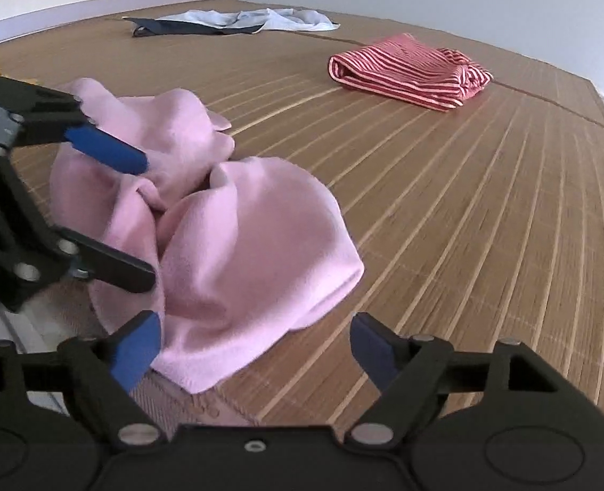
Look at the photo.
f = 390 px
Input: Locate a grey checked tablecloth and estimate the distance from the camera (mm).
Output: There isn't a grey checked tablecloth in this view.
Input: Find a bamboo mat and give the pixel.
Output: <496, 195>
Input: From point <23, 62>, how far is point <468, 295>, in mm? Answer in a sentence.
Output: I get 1125 mm.
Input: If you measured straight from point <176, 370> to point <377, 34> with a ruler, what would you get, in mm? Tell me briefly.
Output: 1184 mm or so.
